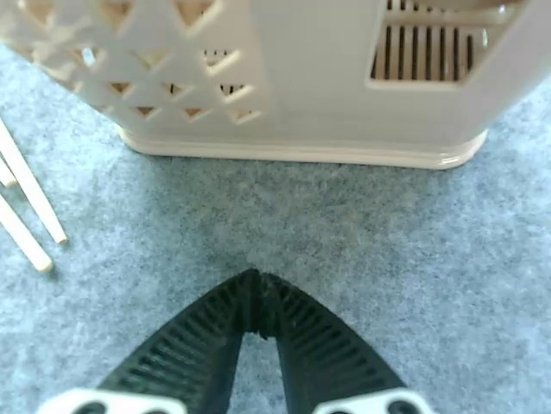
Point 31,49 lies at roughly 9 cm from the camera.
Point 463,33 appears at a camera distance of 15 cm.
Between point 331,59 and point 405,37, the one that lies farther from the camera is point 405,37.
